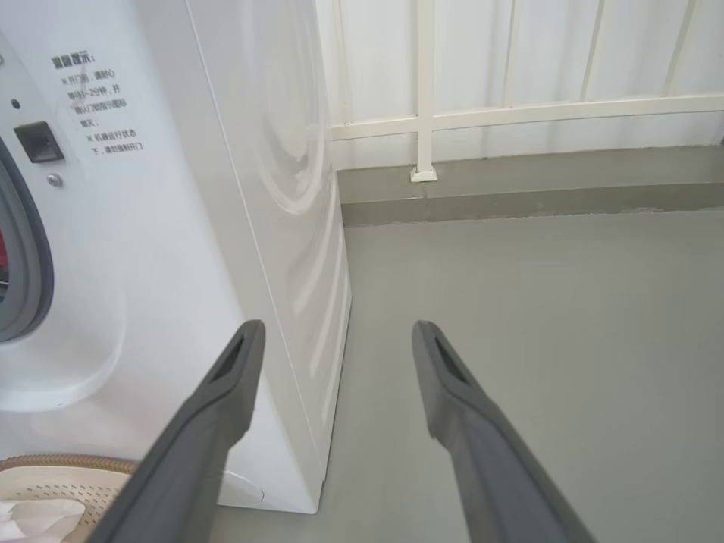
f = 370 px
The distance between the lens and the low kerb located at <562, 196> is 994 mm.
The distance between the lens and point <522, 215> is 1023 mm.
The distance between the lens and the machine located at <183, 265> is 216 mm.
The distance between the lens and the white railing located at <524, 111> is 1046 mm.
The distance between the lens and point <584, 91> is 1010 mm.
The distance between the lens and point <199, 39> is 194 mm.
